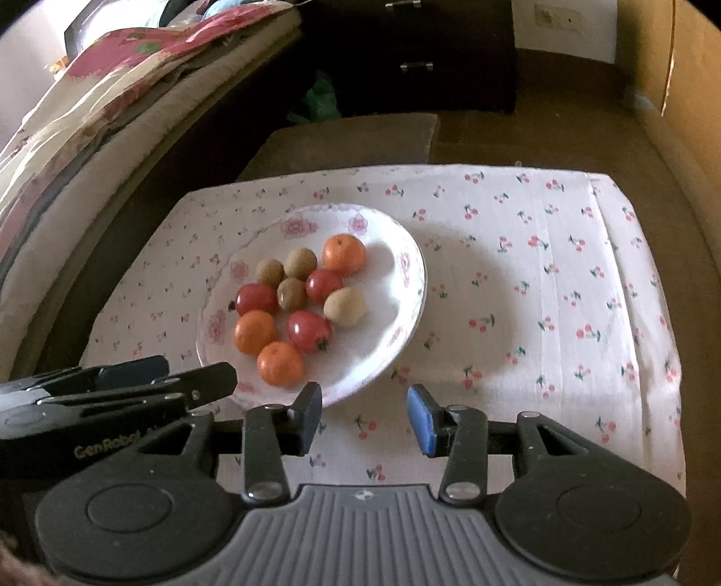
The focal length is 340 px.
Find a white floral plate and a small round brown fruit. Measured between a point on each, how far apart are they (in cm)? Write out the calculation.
White floral plate: at (391, 283), depth ≈ 25.3 cm
Small round brown fruit: at (291, 291), depth ≈ 25.3 cm
Gap across the image ≈ 7.7 cm
Depth gap = 25.3 − 25.3 = 0.0 cm
Distance = √(gap across the image² + depth gap²) = √(7.7² + 0.0²) = 7.7 cm
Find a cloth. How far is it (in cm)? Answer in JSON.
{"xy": [546, 314], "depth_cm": 21.8}
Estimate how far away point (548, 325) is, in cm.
21.4
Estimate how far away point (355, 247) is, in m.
0.256
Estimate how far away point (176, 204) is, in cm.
44.2
